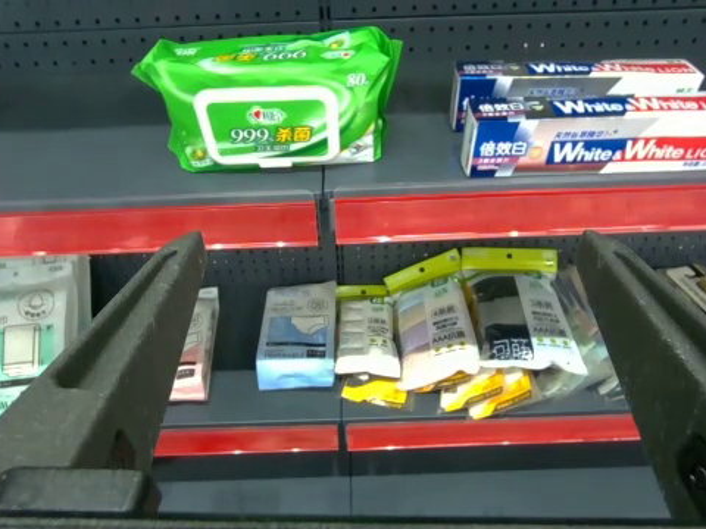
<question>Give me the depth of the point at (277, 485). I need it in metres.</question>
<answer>approx. 1.007 metres</answer>
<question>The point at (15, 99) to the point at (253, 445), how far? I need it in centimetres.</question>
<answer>approx. 56.2 centimetres</answer>
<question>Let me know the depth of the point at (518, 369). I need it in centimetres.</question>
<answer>approx. 69.0 centimetres</answer>
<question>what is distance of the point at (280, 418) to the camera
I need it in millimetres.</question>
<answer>approx. 731 millimetres</answer>
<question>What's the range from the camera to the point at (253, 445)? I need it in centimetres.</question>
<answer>approx. 73.0 centimetres</answer>
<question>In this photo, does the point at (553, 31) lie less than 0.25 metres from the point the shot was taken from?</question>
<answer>no</answer>
